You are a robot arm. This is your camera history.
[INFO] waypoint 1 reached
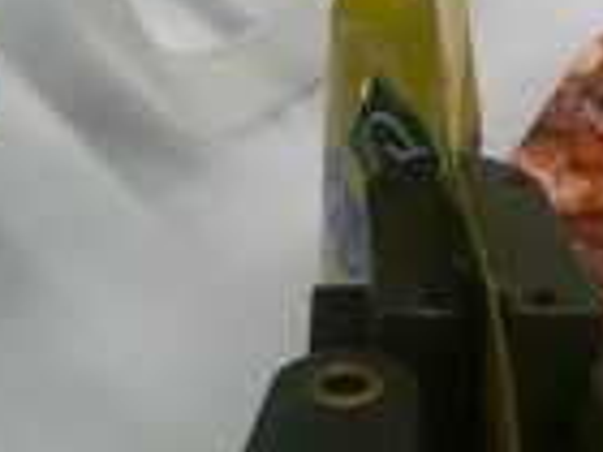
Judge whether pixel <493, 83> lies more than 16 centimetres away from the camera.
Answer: Yes
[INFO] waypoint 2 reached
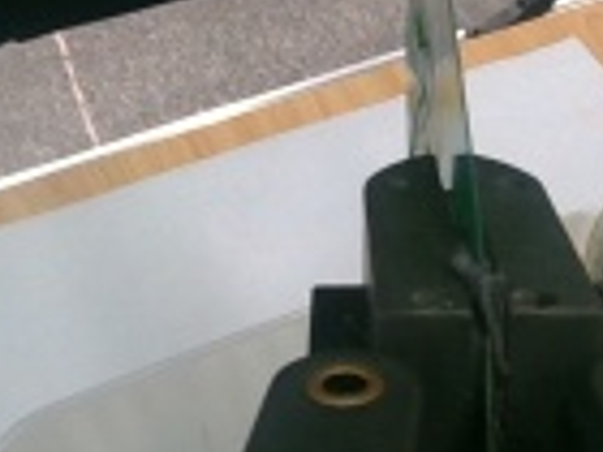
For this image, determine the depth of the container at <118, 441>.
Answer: 31.9 centimetres
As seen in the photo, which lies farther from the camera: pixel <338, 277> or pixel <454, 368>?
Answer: Pixel <338, 277>
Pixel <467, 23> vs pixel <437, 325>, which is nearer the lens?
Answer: Pixel <437, 325>
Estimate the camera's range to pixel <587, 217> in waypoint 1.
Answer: 29.9 centimetres
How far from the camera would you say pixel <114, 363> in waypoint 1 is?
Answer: 31.9 centimetres
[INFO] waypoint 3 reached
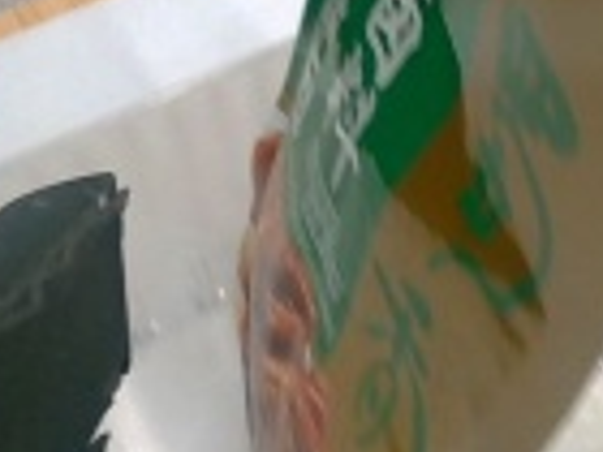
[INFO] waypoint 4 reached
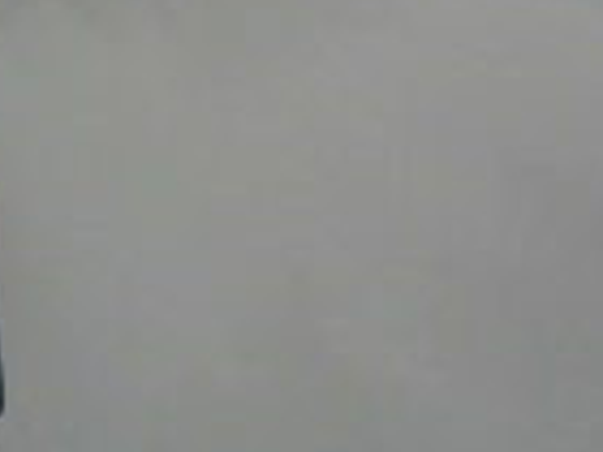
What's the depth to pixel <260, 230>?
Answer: 22.8 centimetres
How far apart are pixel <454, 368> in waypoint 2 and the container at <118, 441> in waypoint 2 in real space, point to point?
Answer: 25.6 centimetres
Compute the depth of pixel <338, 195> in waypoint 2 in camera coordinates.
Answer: 46.4 centimetres
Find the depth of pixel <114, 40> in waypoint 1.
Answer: 38.9 centimetres
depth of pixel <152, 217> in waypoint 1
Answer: 35.2 centimetres
